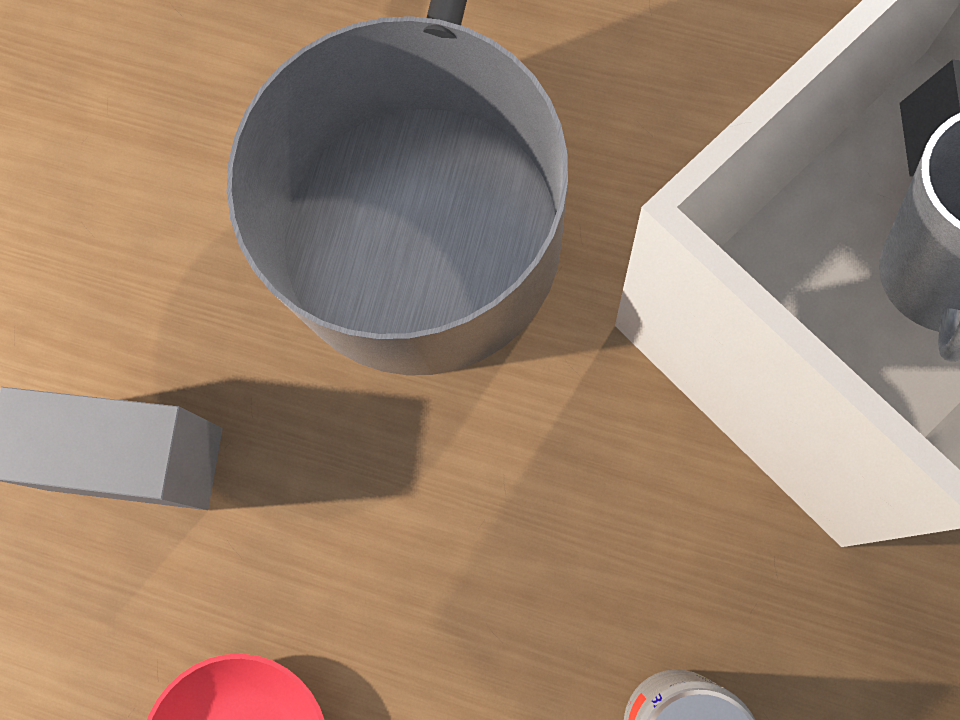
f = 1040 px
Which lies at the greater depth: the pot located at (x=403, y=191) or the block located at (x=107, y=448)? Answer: pot
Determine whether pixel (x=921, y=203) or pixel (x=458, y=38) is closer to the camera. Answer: pixel (x=921, y=203)
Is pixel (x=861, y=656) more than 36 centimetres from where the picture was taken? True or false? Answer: True.
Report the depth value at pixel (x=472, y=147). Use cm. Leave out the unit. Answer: 72.5
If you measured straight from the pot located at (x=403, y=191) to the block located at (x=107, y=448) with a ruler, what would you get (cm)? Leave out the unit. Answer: 26.0
